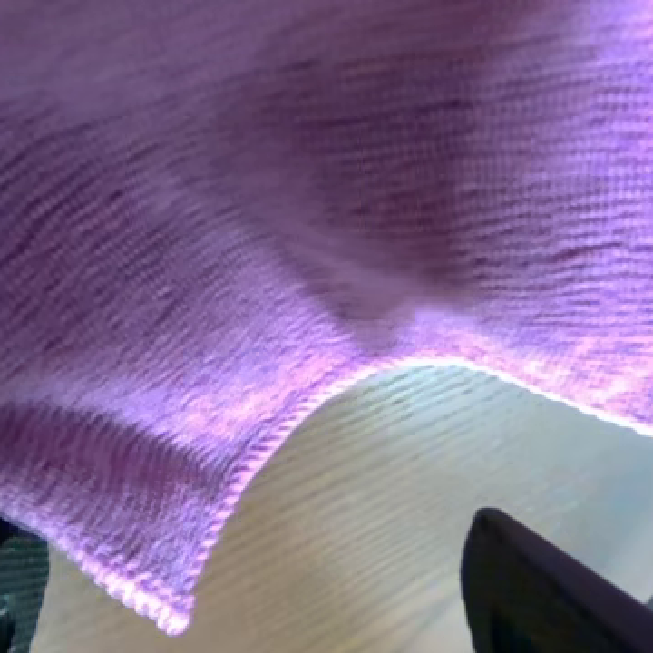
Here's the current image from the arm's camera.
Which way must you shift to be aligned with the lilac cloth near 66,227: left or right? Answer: left
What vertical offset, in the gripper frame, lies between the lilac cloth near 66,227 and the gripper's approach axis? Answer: 0.051 m up
